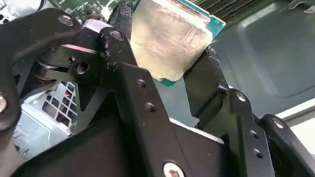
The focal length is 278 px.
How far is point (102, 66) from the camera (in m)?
0.104
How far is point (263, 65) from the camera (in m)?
0.260
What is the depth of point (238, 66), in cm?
27.9
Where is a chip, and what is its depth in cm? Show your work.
Position in the image: (171, 39)
Edges: (132, 16), (199, 56)
Size in pixels = √((199 - 132)² + (56 - 16)²) = 78 px
True size ≈ 4.1 cm
Depth = focal length × true size / size in pixels = 278 × 4.1 / 78 = 14.6 cm
